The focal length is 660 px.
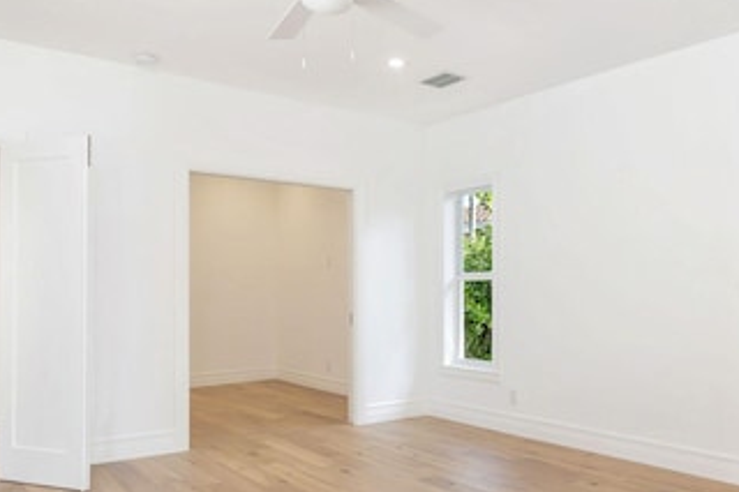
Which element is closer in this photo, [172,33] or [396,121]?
[172,33]

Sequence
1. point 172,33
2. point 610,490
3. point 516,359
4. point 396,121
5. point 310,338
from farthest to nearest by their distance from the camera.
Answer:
point 310,338
point 396,121
point 516,359
point 172,33
point 610,490

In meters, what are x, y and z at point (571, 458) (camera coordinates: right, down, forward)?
(1.46, 1.53, 4.52)

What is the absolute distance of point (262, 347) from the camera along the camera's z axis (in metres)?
8.82

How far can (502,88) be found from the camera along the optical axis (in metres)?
5.29

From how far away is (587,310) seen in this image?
4826 mm

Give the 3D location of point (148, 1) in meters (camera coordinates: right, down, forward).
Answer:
(-1.19, -1.34, 3.97)

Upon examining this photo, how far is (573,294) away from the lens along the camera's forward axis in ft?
16.2

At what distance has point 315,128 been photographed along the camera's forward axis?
19.3ft

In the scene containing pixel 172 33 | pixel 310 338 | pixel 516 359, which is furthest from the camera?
pixel 310 338

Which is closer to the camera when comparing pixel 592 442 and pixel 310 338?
pixel 592 442

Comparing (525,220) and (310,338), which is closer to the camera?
(525,220)

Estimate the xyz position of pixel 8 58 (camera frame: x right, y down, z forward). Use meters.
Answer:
(-2.32, -1.20, 4.77)

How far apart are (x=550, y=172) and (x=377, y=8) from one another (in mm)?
2475

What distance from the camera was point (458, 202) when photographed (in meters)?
6.35

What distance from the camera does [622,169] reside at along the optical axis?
465 centimetres

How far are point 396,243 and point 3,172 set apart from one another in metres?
3.10

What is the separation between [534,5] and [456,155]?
97.5 inches

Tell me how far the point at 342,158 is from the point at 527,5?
258 cm

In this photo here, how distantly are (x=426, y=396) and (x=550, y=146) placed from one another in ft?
8.66

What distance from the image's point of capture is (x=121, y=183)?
506 centimetres

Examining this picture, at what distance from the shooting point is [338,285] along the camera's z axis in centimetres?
782

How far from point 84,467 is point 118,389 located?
2.63ft
